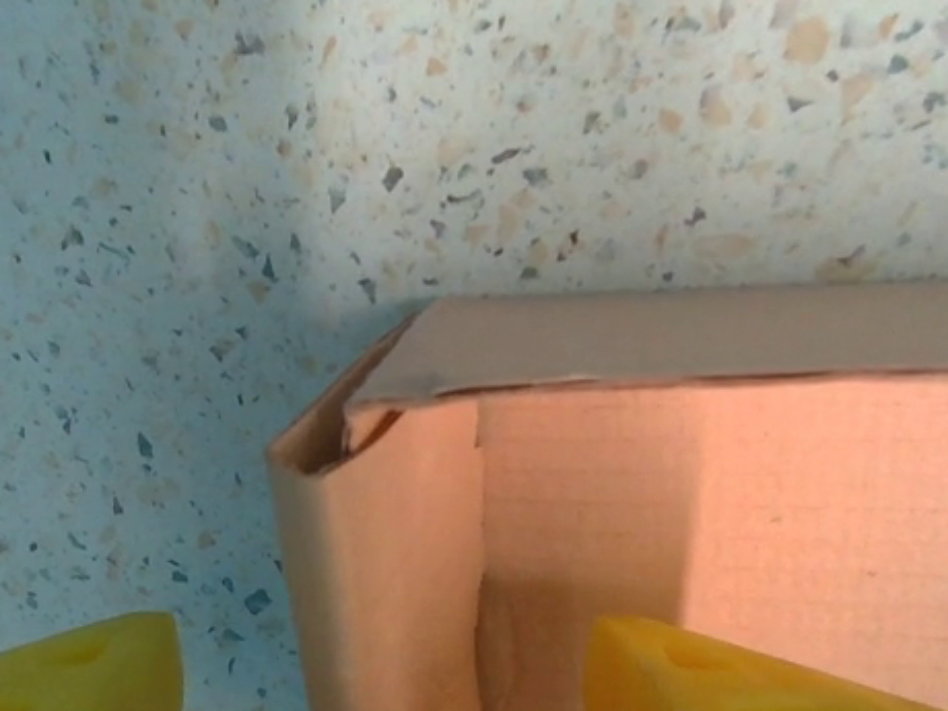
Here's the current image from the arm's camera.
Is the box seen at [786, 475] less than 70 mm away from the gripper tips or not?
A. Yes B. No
A. Yes
